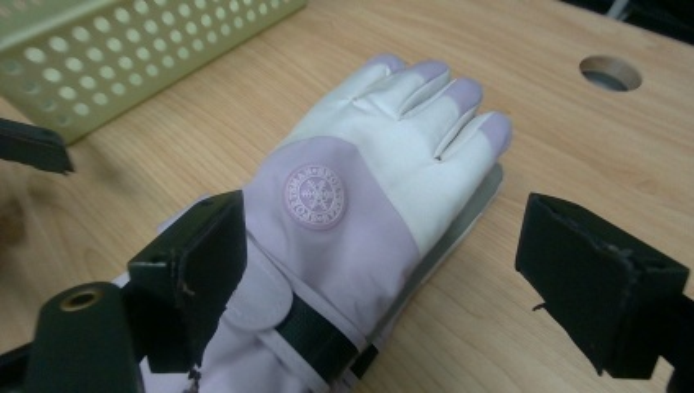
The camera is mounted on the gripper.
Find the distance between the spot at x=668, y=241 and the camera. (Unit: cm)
Roughly 22.0 centimeters.
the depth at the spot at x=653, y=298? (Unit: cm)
Roughly 6.2 centimeters.
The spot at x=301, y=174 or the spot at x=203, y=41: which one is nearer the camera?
The spot at x=301, y=174.
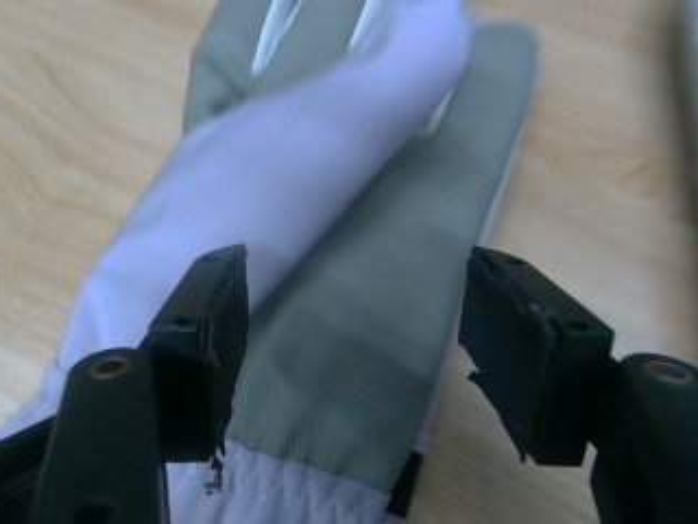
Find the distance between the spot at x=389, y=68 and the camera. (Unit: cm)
Roughly 9.6 centimeters.
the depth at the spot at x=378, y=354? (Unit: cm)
Roughly 11.0 centimeters.
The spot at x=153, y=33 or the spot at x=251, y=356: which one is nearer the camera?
The spot at x=251, y=356.
